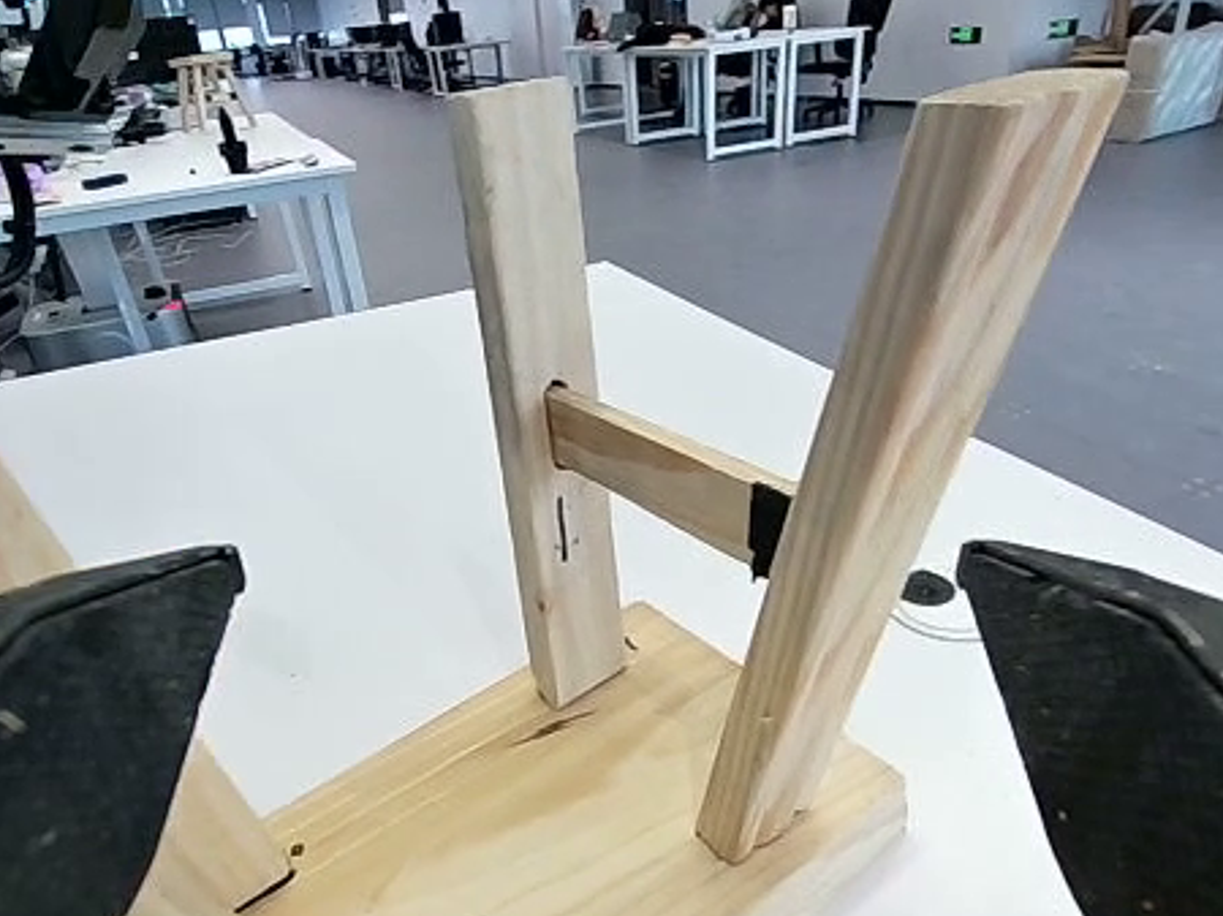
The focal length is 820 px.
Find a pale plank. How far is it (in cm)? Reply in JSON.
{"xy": [517, 126], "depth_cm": 22.1}
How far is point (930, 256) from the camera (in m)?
0.133
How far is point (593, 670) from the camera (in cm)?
31.5
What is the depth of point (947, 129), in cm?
12.4
